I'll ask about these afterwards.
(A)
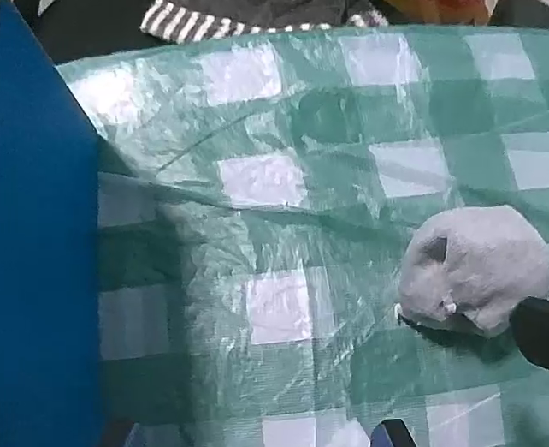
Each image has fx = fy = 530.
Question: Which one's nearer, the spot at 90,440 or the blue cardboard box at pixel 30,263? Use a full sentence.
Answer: From the camera's viewpoint, the closer of the spot at 90,440 and the blue cardboard box at pixel 30,263 is the blue cardboard box at pixel 30,263.

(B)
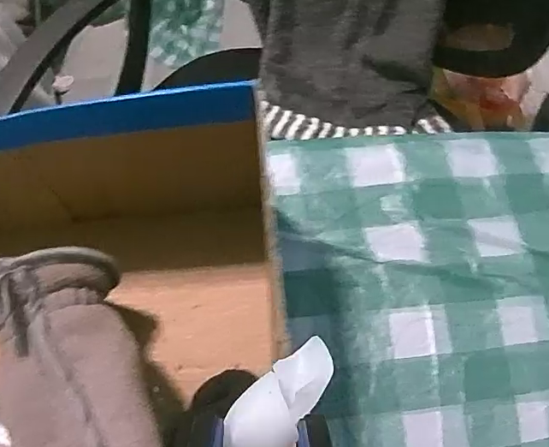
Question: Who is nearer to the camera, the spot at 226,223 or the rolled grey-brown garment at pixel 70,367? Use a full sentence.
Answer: For the spot at 226,223 versus the rolled grey-brown garment at pixel 70,367, closer to the camera is the rolled grey-brown garment at pixel 70,367.

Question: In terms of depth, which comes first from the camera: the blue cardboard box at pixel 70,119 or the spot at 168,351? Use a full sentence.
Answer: Between the blue cardboard box at pixel 70,119 and the spot at 168,351, the one closer to the camera is the blue cardboard box at pixel 70,119.

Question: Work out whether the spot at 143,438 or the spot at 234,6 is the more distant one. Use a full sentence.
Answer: Seen from the camera, of the spot at 143,438 and the spot at 234,6 the further one is the spot at 234,6.

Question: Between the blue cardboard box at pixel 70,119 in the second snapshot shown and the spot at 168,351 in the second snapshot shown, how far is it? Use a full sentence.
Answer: From the spot at 168,351 in the second snapshot shown to the blue cardboard box at pixel 70,119 in the second snapshot shown it is 0.14 metres.

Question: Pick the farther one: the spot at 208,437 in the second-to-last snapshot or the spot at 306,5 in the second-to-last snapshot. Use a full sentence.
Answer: Comparing how far the spot at 208,437 in the second-to-last snapshot and the spot at 306,5 in the second-to-last snapshot are from the camera, the farther is the spot at 306,5 in the second-to-last snapshot.

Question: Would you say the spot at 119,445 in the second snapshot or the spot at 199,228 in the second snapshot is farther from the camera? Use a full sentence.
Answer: Ranking the spot at 119,445 in the second snapshot and the spot at 199,228 in the second snapshot by depth, the farther comes out as the spot at 199,228 in the second snapshot.

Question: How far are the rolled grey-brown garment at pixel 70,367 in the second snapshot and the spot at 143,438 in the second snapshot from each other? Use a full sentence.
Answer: The 3D distance between the rolled grey-brown garment at pixel 70,367 in the second snapshot and the spot at 143,438 in the second snapshot comes to 0.05 metres.

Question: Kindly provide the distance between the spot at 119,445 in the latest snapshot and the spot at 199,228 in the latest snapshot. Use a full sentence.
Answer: The spot at 199,228 in the latest snapshot lies at a distance from the spot at 119,445 in the latest snapshot of about 0.15 metres.

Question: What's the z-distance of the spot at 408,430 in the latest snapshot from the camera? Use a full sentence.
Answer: From where the picture was taken, the spot at 408,430 in the latest snapshot is about 0.26 metres away.

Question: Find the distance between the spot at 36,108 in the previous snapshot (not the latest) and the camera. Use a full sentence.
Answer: The spot at 36,108 in the previous snapshot (not the latest) has a depth from the camera of 0.16 metres.

